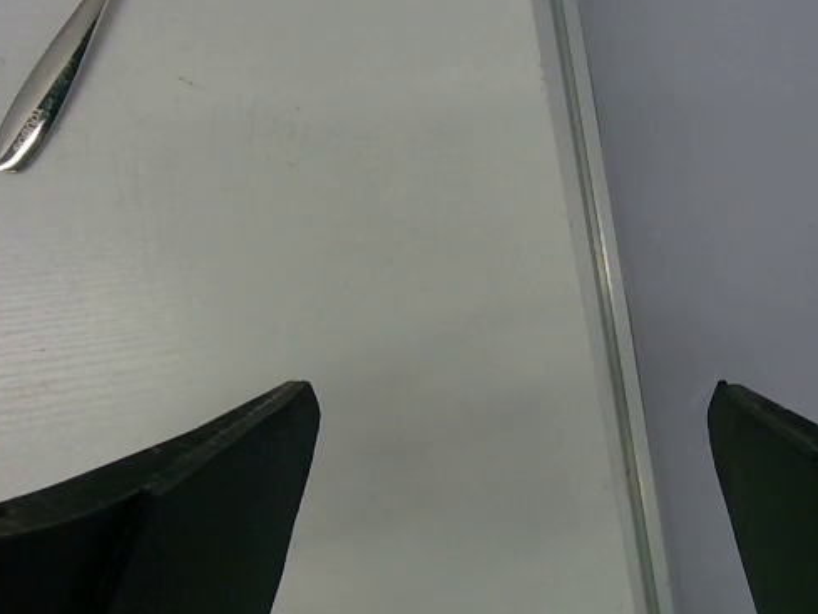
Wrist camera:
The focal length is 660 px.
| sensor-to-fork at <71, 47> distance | 0.265 m |
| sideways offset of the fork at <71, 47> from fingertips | left by 0.179 m |
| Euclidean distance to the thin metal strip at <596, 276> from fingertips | 0.240 m |
